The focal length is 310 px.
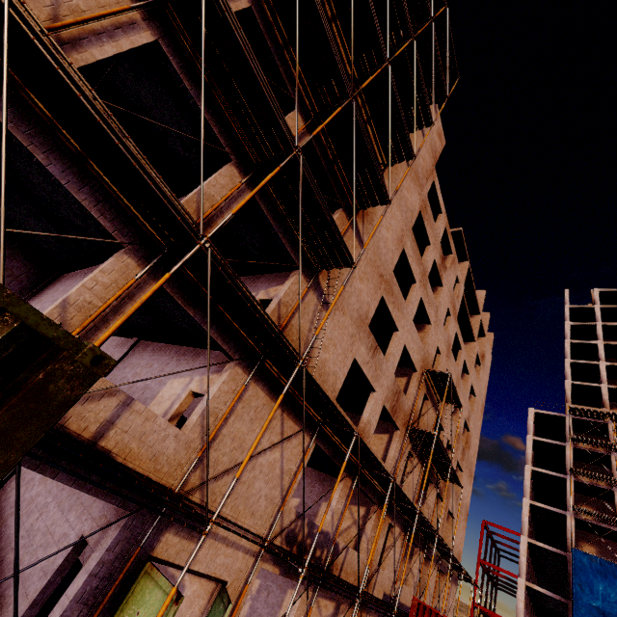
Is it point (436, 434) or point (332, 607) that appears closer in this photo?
point (332, 607)

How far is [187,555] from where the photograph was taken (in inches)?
299

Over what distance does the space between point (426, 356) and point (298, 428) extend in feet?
43.4

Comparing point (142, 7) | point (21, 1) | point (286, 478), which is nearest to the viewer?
point (21, 1)

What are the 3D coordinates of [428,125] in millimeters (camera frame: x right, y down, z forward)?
(6626, -10086, 17031)

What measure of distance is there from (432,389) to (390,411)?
22.4 feet

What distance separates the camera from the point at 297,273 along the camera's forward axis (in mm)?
10812

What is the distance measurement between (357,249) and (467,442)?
26.3 m

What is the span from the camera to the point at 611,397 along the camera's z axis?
45.4m

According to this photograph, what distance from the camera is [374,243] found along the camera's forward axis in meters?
15.2

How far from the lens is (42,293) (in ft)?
35.5

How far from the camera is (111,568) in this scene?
633 cm

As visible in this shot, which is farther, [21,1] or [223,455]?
[223,455]

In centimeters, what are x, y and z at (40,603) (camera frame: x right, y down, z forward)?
(-590, 651, 680)

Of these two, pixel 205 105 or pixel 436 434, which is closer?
pixel 205 105

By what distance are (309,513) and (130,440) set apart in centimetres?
1402

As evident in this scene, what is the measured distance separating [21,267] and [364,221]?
1374 centimetres

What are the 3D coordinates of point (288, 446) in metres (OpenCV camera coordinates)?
(-0.67, 4.67, 10.42)

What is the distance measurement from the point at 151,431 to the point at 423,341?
18267 millimetres

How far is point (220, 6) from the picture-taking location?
6566mm

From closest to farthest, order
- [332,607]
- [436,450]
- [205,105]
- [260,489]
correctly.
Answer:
[205,105]
[260,489]
[332,607]
[436,450]

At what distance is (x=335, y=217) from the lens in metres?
12.7

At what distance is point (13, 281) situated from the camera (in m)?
11.0
